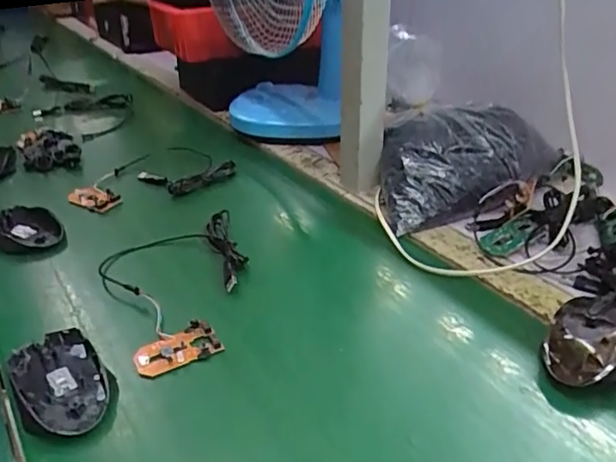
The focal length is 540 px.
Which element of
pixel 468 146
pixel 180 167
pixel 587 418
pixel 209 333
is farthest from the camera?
pixel 180 167

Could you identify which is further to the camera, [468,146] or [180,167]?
[180,167]

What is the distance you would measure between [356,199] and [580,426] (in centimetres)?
36.5

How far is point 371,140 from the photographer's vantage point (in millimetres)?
653

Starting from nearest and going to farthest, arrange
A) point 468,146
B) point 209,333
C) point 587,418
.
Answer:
point 587,418 → point 209,333 → point 468,146

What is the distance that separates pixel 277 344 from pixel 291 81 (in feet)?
1.870

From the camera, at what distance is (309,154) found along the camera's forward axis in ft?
2.642

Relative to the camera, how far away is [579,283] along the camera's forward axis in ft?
1.678

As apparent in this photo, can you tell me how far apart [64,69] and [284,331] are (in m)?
1.350

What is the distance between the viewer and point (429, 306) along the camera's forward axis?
47.8 cm

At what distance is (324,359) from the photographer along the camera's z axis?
0.438 m

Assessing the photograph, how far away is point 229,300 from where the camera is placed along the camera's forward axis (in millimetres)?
517

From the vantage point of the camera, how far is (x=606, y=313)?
417 millimetres

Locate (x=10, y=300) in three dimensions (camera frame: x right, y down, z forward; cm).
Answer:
(-30.2, 7.1, 55.2)

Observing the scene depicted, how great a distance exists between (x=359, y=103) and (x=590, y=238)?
0.983 ft

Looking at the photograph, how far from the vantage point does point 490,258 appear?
22.08 inches

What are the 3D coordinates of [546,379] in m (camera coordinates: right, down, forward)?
(0.183, 0.114, 0.416)

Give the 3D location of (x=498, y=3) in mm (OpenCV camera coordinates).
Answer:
(254, -302, 722)

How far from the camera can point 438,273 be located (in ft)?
1.771

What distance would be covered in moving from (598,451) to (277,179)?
511 mm

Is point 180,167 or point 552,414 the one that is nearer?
point 552,414

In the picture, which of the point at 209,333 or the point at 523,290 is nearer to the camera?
the point at 209,333

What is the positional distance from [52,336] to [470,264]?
1.304 ft
